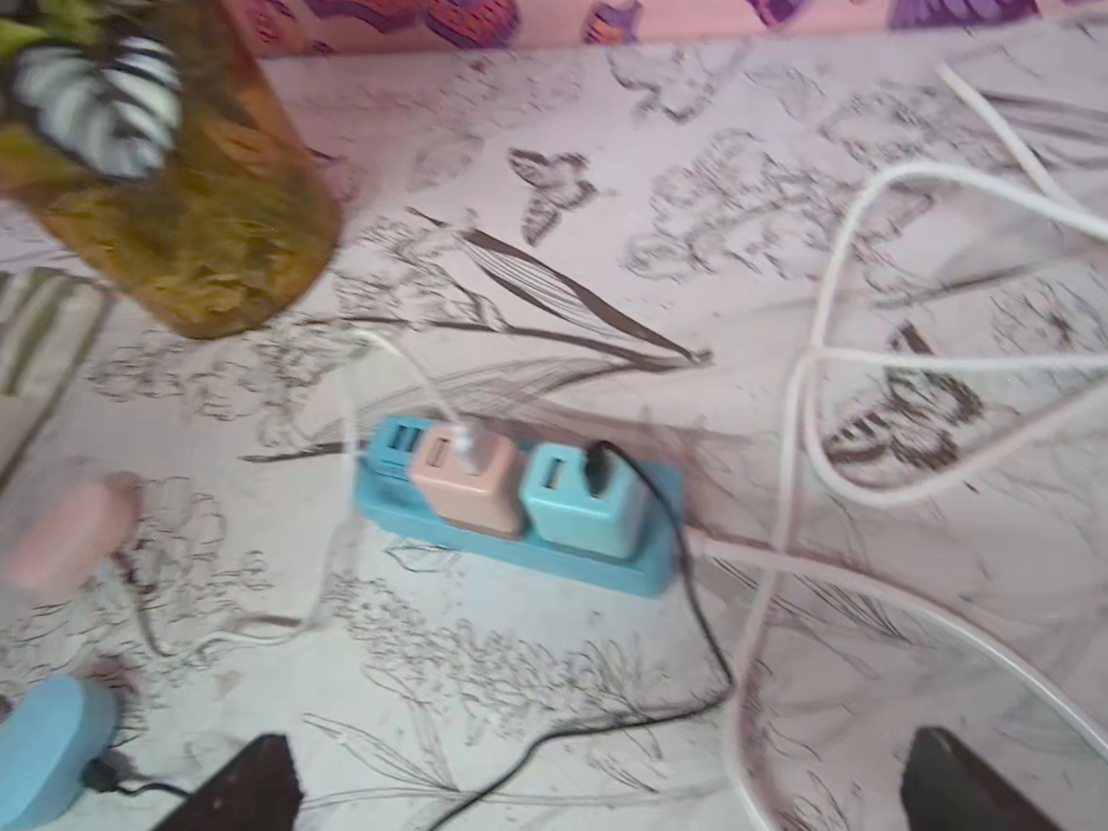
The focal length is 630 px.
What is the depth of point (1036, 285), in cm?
32.9
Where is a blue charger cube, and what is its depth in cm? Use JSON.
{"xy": [580, 498], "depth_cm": 23.0}
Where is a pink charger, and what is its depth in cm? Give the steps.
Pixel: (470, 483)
Opposite edges: (411, 460), (516, 490)
Apparent span = √((516 − 411)² + (490 − 460)²) = 109 px
Physical span ≈ 4.5 cm
Depth = focal length × physical span / apparent span = 630 × 4.5 / 109 = 26.0 cm
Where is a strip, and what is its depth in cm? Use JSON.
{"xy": [398, 514], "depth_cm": 29.5}
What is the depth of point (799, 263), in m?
0.364
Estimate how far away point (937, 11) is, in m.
0.469
